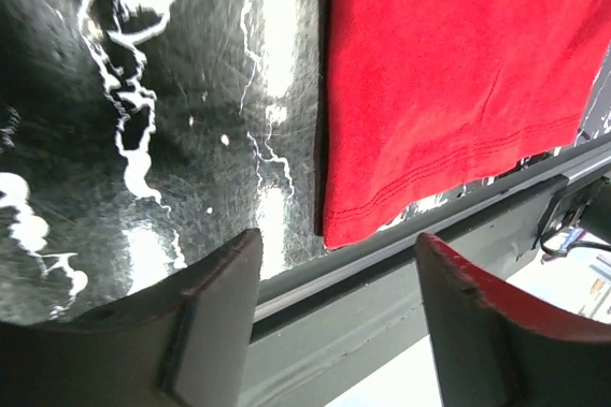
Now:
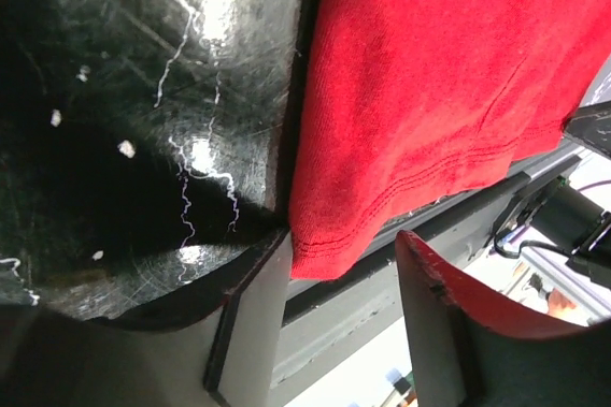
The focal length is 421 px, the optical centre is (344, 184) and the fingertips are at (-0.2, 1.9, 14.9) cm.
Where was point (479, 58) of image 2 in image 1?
[460, 68]
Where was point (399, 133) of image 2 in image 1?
[401, 127]
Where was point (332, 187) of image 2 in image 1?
[353, 167]
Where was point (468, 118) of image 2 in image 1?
[466, 116]
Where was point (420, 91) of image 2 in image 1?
[410, 94]
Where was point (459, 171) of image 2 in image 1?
[470, 162]
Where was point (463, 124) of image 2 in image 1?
[463, 121]
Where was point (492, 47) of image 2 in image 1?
[470, 60]
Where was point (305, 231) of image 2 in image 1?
[338, 202]
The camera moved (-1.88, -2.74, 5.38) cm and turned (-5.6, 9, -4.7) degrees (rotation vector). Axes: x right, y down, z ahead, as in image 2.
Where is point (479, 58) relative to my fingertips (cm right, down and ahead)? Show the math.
Match in image 1: (460, 68)
Lens distortion: small
With the camera's turn undone = (460, 68) rotated by (5.6, -9, 4.7) degrees = (404, 34)
Shift in x = 404 - 479 = -75 px
Pixels from centre = 404 - 344 = 60 px
Depth = (focal length * move right - pixels from centre * move ahead) / shift = (421 * (-1.88) - 60 * 5.38) / (-75) = (-791.48 - 322.8) / (-75) = -1114.28 / (-75) = 14.9 cm
Right of the camera = (x - centre x) * depth / focal length = (479 - 344) * 14.9 / 421 = 4.8 cm
Down from the camera = (y - centre y) * depth / focal length = (58 - 184) * 14.9 / 421 = -4.5 cm
From the fingertips = (right, down, depth) - fingertips = (4.8, -4.5, 14.9) - (-0.2, 1.9, 14.9) = (5.0, -6.4, 0.0) cm
Would closing now pinch that exact spot? no
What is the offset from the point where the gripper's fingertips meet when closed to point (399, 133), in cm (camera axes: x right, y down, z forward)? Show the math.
Match in image 1: (401, 127)
Lens distortion: small
With the camera's turn undone = (401, 127) rotated by (5.6, -9, 4.7) degrees = (341, 87)
Shift in x = 341 - 399 = -58 px
Pixels from centre = 341 - 344 = -3 px
Depth = (focal length * move right - pixels from centre * move ahead) / shift = (421 * (-1.88) - (-3) * 5.38) / (-58) = (-791.48 - (-16.14)) / (-58) = -775.34 / (-58) = 13.4 cm
Right of the camera = (x - centre x) * depth / focal length = (399 - 344) * 13.4 / 421 = 1.8 cm
Down from the camera = (y - centre y) * depth / focal length = (133 - 184) * 13.4 / 421 = -1.6 cm
From the fingertips = (right, down, depth) - fingertips = (1.8, -1.6, 13.4) - (-0.2, 1.9, 14.9) = (2.0, -3.5, -1.5) cm
Would closing now pinch that exact spot? no
